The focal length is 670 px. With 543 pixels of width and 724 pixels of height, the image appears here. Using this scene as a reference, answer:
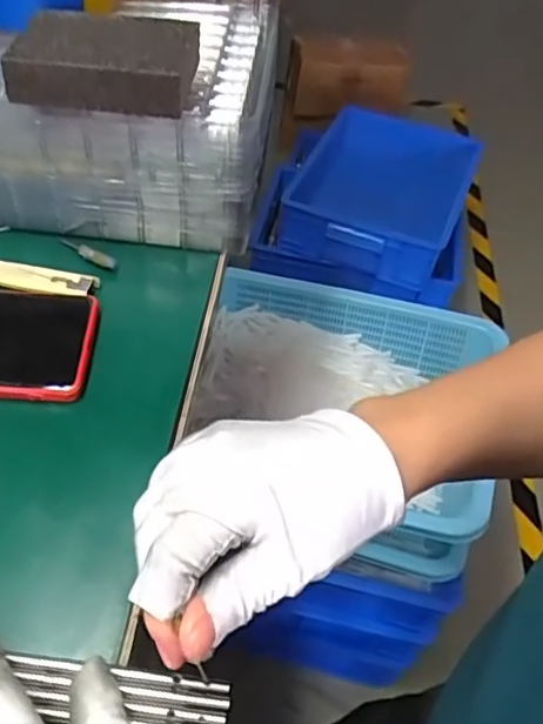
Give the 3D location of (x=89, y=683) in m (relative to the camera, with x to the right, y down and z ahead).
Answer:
(-0.069, 0.122, 0.246)

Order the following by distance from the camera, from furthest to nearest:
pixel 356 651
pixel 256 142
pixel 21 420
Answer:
pixel 356 651, pixel 256 142, pixel 21 420

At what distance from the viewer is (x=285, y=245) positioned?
1260 millimetres

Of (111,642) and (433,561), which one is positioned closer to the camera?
(111,642)

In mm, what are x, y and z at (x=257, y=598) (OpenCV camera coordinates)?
(-5, 88, 248)

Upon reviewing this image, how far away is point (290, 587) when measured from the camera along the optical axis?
9.89 inches

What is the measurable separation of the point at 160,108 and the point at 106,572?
0.243m

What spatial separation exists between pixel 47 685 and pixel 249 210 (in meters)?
0.294

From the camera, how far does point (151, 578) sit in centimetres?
23.6

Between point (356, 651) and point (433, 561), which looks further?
point (356, 651)

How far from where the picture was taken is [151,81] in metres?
0.349

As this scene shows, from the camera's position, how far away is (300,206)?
1.197 m

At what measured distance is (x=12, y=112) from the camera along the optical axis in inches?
14.80

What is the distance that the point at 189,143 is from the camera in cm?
38.6

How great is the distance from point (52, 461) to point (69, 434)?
0.018 metres

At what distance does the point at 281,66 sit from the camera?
1614 millimetres

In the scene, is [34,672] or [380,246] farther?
[380,246]

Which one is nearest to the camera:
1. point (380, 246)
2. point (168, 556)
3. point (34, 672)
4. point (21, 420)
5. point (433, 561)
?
point (168, 556)

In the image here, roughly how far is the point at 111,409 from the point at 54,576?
0.320 ft

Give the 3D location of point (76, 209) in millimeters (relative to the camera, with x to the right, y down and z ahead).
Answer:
(-126, -99, 422)

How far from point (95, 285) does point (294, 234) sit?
0.853 m

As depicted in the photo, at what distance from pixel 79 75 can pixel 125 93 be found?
0.026 metres

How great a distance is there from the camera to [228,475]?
0.840 feet
